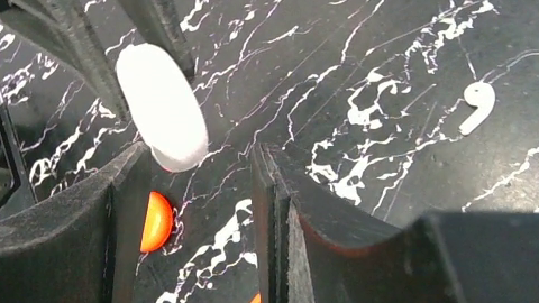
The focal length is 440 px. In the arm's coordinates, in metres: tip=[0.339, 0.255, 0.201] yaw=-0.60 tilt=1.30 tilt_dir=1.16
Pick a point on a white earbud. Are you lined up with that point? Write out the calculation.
White earbud: at (478, 93)
Going straight down, the gripper lands at: (200, 150)
Error right in the picture ≈ 0.083 m
Error up in the picture ≈ 0.061 m
Picture right, in the arm's axes = (cos(yaw), sin(yaw)) = (cos(-0.60), sin(-0.60)) = (0.825, -0.565)
Picture up, in the arm's axes = (-sin(yaw), cos(yaw)) = (0.565, 0.825)
Move = error right × picture right + error up × picture up = 0.083 × (0.825, -0.565) + 0.061 × (0.565, 0.825) = (0.103, 0.003) m
Goal = tip + move = (0.339, 0.255) + (0.103, 0.003) = (0.442, 0.258) m
Length of the move = √(0.103² + 0.003²) = 0.103 m
Lined up (within 0.02 m)? 0.103 ≥ 0.02, so no
